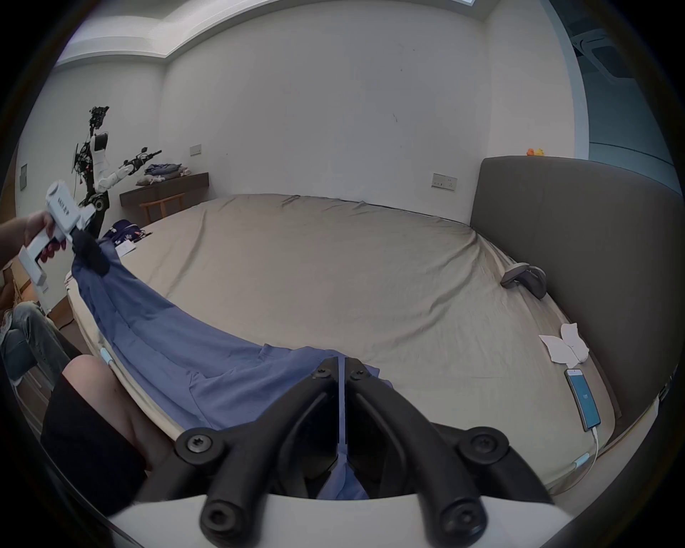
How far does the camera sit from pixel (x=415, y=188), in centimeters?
126.8 centimeters
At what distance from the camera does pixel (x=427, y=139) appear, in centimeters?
108.5 centimeters
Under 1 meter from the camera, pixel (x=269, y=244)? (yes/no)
yes
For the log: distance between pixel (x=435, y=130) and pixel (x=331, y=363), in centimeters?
151.5 centimeters
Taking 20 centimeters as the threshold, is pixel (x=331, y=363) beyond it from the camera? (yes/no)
no
